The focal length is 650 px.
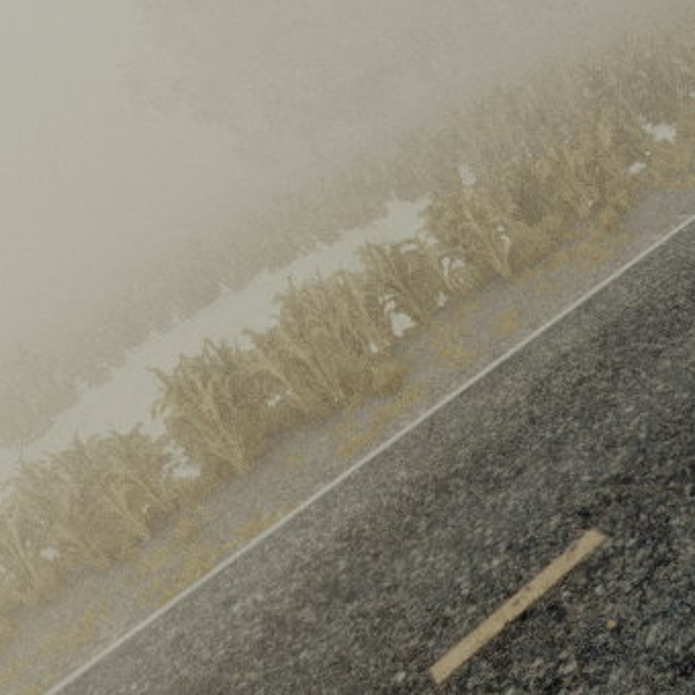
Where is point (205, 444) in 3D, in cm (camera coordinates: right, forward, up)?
(-208, 1056, -138)

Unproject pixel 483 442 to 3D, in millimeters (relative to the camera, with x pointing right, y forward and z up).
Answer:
(1613, 7673, -1061)

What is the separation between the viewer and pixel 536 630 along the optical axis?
5277mm

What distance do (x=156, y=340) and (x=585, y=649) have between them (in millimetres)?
21908

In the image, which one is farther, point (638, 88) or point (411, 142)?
point (411, 142)

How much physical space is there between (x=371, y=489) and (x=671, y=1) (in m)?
26.8

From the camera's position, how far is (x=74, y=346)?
78.6 feet

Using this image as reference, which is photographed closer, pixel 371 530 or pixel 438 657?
pixel 438 657

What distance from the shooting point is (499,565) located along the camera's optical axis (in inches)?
237

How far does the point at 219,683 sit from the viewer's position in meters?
6.93

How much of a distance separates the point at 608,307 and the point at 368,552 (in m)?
4.46

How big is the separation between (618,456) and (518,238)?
6.58 m

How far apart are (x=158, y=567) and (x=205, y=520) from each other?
0.84 meters

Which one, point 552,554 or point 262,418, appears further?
point 262,418

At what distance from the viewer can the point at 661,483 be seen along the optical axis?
5.65 meters

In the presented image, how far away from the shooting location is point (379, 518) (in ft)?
25.1

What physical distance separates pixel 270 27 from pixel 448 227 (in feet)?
79.3

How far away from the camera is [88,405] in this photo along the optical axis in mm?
22282

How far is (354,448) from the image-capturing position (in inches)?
381

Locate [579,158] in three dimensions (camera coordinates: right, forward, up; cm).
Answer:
(470, 1237, 384)

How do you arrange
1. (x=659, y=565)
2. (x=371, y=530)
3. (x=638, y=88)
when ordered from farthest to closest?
(x=638, y=88)
(x=371, y=530)
(x=659, y=565)

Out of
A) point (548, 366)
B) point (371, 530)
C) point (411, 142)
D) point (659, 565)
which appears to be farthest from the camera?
point (411, 142)

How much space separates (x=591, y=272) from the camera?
10.1 meters
